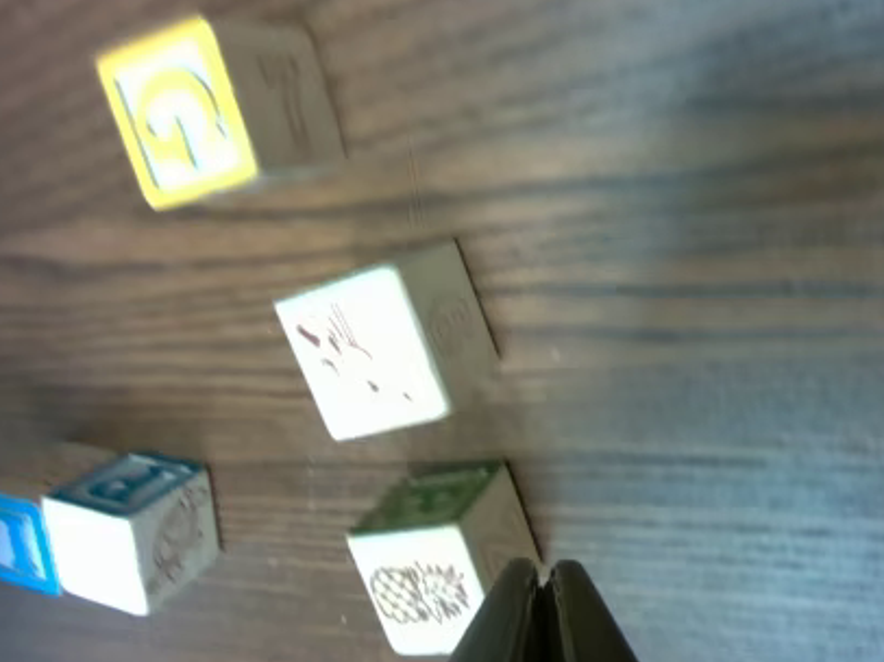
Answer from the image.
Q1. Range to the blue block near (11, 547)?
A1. It's about 19.5 cm away.

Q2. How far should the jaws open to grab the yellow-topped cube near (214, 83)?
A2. About 4.1 cm, judging by the image.

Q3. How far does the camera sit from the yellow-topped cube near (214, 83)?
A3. Its depth is about 12.7 cm.

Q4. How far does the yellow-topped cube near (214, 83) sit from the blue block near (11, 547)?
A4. About 15.3 cm.

